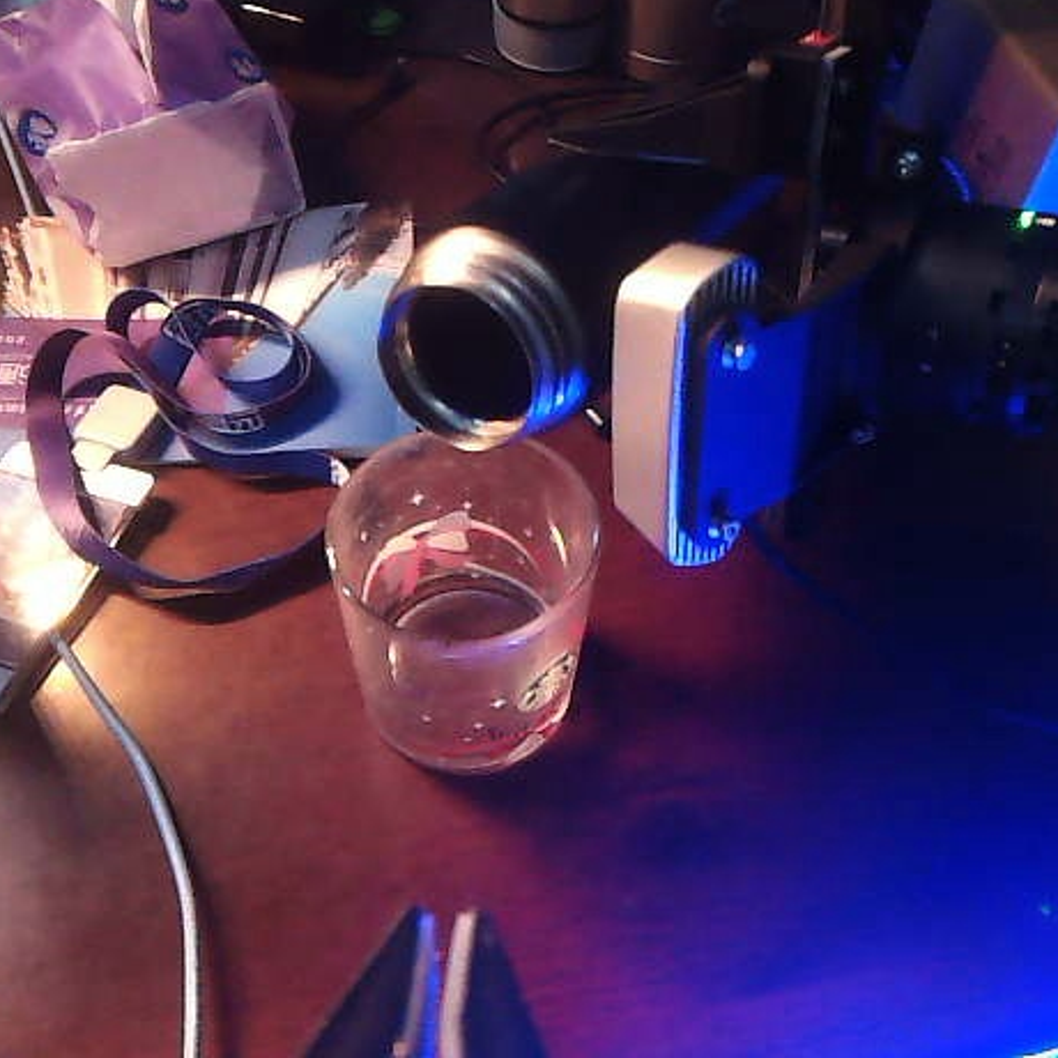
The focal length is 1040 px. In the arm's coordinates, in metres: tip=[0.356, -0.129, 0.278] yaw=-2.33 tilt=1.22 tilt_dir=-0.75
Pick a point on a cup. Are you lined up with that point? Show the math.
Cup: pixel (463, 553)
Spot straight below the gripper: below the image
Error right in the image: about -0.024 m
Error up in the image: about 0.191 m
Image right, in the arm's axes = (cos(yaw), sin(yaw)) = (cos(-2.33), sin(-2.33)) = (-0.688, -0.725)
Image up, in the arm's axes = (-sin(yaw), cos(yaw)) = (0.725, -0.688)
Move = error right * image right + error up * image up = -0.024 * (-0.688, -0.725) + 0.191 * (0.725, -0.688) = (0.155, -0.114) m
New position = tip + move = (0.356, -0.129) + (0.155, -0.114) = (0.511, -0.243) m
Distance to move = sqrt(0.155^2 + (-0.114)^2) = 0.192 m
Lined up (within 0.02 m)? 0.192 >= 0.02, so no
